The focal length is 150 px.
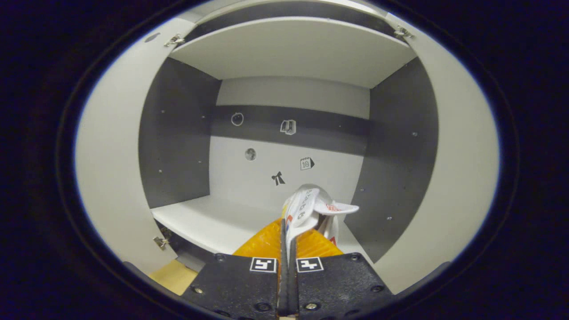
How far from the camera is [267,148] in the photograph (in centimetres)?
41.0

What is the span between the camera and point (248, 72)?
33.4 cm

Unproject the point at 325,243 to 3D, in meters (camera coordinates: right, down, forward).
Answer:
(0.032, 0.071, 0.093)

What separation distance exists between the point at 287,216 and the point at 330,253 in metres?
0.070

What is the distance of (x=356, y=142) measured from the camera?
14.15 inches

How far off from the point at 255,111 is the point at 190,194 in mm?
354

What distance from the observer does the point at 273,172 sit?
420 mm

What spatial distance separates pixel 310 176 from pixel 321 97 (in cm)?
26.0

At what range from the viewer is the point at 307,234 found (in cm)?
11.2

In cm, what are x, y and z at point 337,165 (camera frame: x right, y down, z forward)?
(14.6, 0.6, 38.2)

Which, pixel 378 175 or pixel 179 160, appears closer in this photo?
pixel 378 175

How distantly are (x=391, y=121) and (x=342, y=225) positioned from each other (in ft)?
1.148

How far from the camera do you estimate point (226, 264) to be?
0.180 ft

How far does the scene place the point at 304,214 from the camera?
12.6cm

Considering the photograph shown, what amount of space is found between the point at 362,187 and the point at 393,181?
0.132 m

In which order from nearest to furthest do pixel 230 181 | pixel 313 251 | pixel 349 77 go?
pixel 313 251
pixel 349 77
pixel 230 181

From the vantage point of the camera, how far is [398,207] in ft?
0.556

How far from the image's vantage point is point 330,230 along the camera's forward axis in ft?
0.443

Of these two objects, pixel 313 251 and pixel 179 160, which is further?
pixel 179 160

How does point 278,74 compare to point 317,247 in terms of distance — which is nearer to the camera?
point 317,247

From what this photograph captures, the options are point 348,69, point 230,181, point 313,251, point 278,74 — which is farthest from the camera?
point 230,181

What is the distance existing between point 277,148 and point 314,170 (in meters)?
0.129

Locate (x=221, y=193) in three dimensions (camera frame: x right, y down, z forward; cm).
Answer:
(-22.6, 11.9, 46.2)
